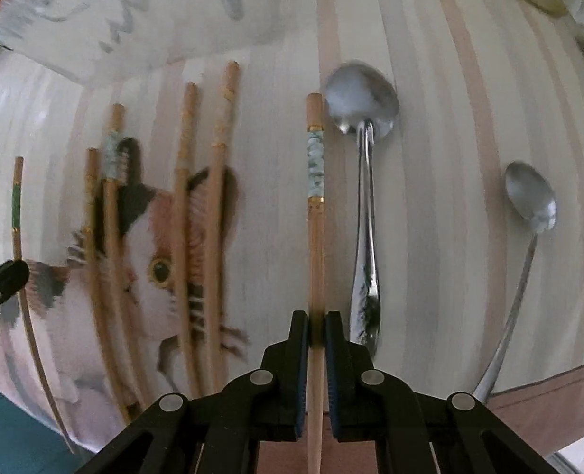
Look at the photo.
In the depth comparison of the surface at (481, 346) and the surface at (259, 432), the closer one is the surface at (259, 432).
Relative to the camera, the surface at (123, 104) sits at a depth of 15.7 centimeters.
The camera's distance to the surface at (264, 193) comes out to 14.0 centimeters.
The photo places the surface at (217, 307) at a depth of 13.8 centimeters.
